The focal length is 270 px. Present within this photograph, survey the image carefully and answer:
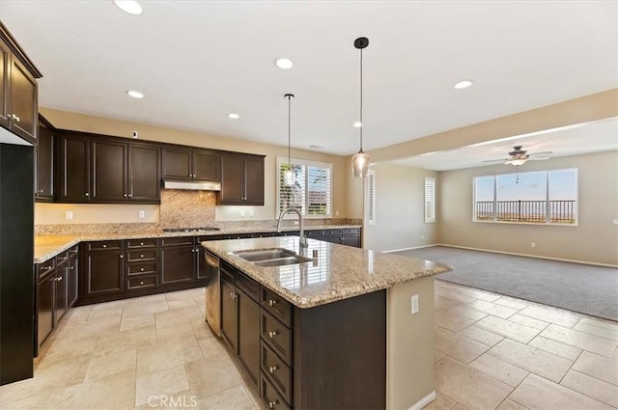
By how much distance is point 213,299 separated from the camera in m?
2.78

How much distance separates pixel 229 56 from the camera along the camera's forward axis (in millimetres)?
2434

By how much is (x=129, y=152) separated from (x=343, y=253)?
12.1 ft

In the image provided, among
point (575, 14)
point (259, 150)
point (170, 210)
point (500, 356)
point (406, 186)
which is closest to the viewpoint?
point (575, 14)

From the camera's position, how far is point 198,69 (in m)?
2.66

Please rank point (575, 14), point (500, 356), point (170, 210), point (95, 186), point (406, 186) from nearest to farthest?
point (575, 14), point (500, 356), point (95, 186), point (170, 210), point (406, 186)

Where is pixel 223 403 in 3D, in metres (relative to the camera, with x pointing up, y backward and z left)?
(-1.39, -1.85, 0.60)

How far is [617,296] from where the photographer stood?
4.02 meters

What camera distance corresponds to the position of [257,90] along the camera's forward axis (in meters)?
3.11

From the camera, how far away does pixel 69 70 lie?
2678 millimetres

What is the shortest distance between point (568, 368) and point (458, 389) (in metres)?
1.12

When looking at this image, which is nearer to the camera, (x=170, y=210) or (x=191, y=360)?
(x=191, y=360)

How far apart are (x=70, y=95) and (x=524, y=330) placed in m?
6.04

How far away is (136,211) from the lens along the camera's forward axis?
14.3 ft

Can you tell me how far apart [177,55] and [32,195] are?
1.66 meters

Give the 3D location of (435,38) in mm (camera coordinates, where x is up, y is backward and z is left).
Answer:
(1353, -2150, -1021)

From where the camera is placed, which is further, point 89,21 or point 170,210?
point 170,210

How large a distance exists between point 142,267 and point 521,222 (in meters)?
9.30

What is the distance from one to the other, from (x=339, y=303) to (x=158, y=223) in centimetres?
410

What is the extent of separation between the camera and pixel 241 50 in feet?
7.68

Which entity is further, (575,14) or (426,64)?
(426,64)

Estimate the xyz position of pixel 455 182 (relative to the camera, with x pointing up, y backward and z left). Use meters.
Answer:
(0.76, -9.12, -5.03)

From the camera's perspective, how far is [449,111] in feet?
12.2
